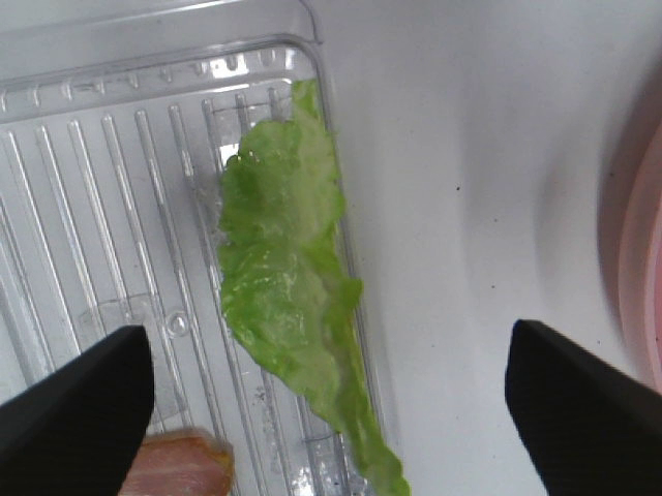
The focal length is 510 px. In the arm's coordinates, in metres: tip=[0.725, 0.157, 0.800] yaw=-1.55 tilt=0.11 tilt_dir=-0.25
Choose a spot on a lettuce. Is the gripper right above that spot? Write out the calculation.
Lettuce: at (284, 280)
Going straight down, the gripper lands at: (321, 282)
Gap right in the image ≈ -0.013 m
Gap up in the image ≈ -0.001 m
Image right, in the arm's axes = (cos(yaw), sin(yaw)) = (cos(-1.55), sin(-1.55)) = (0.021, -1.000)
Image up, in the arm's axes = (-sin(yaw), cos(yaw)) = (1.000, 0.021)
Move = gap right · image right + gap up · image up = -0.013 · (0.021, -1.000) + (-0.001) · (1.000, 0.021) = (-0.001, 0.013) m
New position = tip + move = (0.725, 0.157) + (-0.001, 0.013) = (0.724, 0.170) m
Length of the move = √((-0.001)² + 0.013²) = 0.013 m
Lined up (within 0.02 m)? 0.013 < 0.02, so yes
